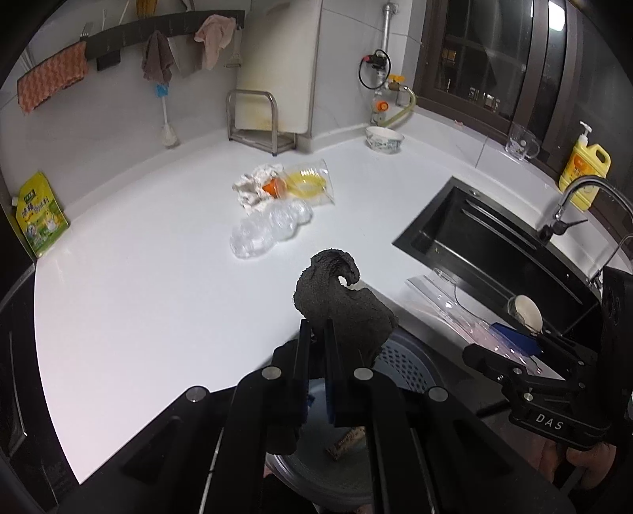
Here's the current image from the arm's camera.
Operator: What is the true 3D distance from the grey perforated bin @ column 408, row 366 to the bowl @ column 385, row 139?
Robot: Around 22.2 in.
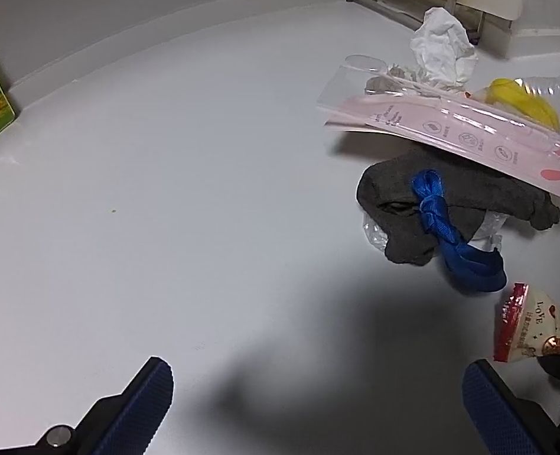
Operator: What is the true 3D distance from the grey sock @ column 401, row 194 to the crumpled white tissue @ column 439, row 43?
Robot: Around 5.3 in.
